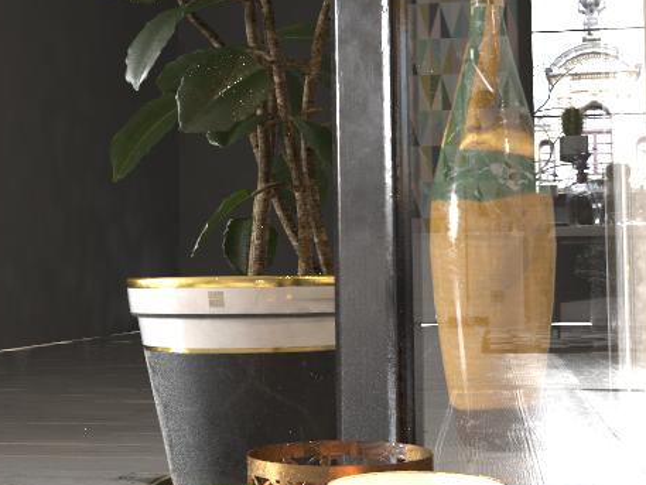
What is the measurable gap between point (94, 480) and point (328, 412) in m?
0.50

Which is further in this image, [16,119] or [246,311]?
[16,119]

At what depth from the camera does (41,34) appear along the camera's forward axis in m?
5.91

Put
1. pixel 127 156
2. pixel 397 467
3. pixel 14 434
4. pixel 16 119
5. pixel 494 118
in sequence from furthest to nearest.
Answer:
pixel 16 119 → pixel 14 434 → pixel 127 156 → pixel 494 118 → pixel 397 467

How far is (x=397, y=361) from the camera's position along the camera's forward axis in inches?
39.8

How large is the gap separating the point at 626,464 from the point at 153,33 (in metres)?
0.92

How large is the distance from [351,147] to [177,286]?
48 centimetres

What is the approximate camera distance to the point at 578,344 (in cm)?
87

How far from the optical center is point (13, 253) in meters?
5.53

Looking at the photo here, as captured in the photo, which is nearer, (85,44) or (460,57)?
(460,57)

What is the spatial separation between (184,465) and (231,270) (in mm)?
6694

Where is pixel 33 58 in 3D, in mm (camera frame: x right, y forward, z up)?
(-1358, 5797, 861)

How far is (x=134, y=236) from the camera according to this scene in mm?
7300

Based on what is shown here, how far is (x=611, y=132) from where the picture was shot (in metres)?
0.85

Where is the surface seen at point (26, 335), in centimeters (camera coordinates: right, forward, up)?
(-135, 566, -43)

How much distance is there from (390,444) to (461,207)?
24 cm

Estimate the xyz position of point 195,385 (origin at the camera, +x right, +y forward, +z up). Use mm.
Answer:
(-152, 1490, -170)

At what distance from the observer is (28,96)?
5.74m

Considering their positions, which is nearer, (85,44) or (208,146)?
(85,44)

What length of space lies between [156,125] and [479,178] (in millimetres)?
864

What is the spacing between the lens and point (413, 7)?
1.01m

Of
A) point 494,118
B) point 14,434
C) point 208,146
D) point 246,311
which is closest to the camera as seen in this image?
point 494,118

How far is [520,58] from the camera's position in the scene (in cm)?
91
